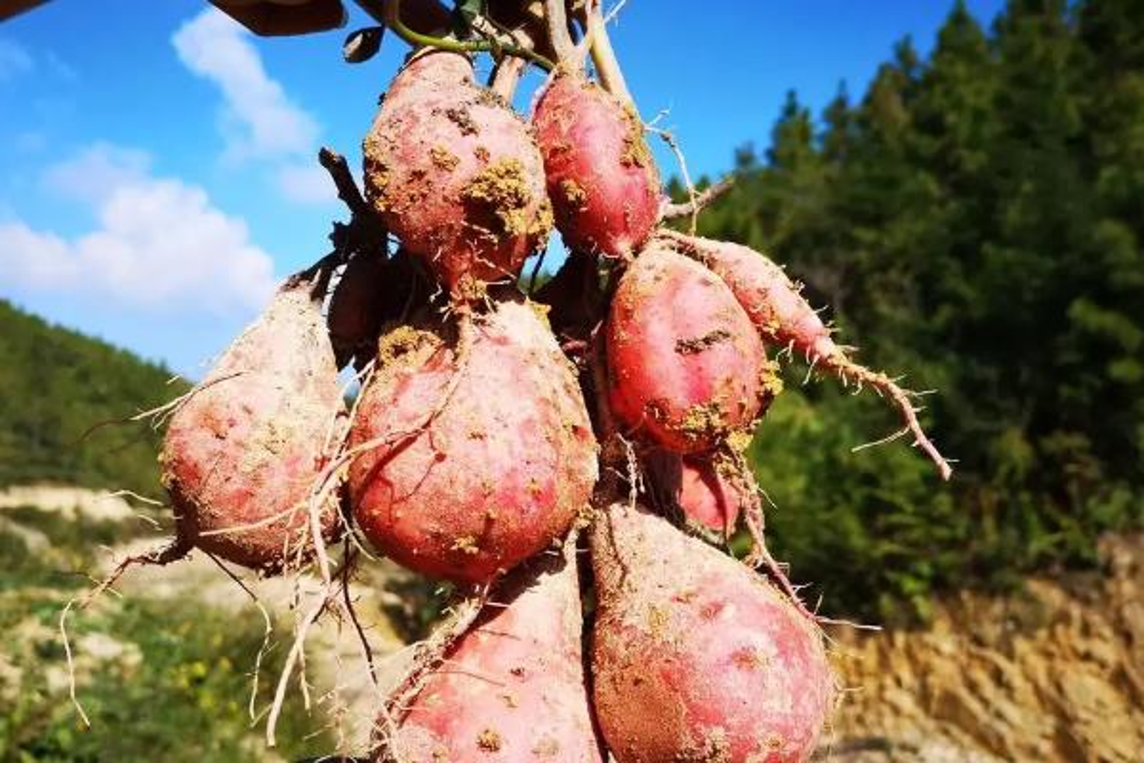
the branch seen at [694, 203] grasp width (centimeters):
0.6
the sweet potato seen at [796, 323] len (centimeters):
16.5
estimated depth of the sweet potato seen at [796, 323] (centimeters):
68.5
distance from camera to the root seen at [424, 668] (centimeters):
60.6
